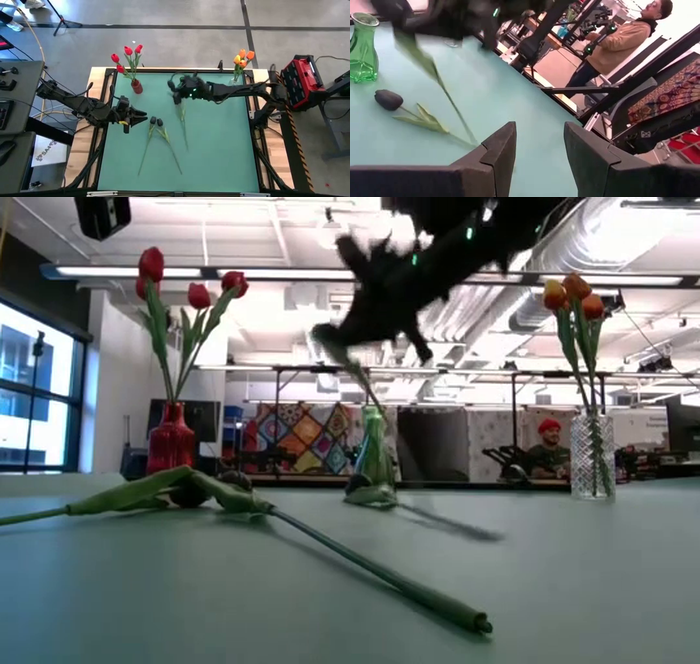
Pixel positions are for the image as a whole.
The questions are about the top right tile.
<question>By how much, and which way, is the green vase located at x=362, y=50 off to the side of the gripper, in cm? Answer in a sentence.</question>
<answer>The left-right offset of the green vase located at x=362, y=50 with respect to the end effector is 30.8 centimetres left.</answer>
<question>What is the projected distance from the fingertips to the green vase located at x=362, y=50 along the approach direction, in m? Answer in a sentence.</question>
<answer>Only counting the approach direction, the green vase located at x=362, y=50 is forward of the fingertip plane by 0.232 metres.</answer>
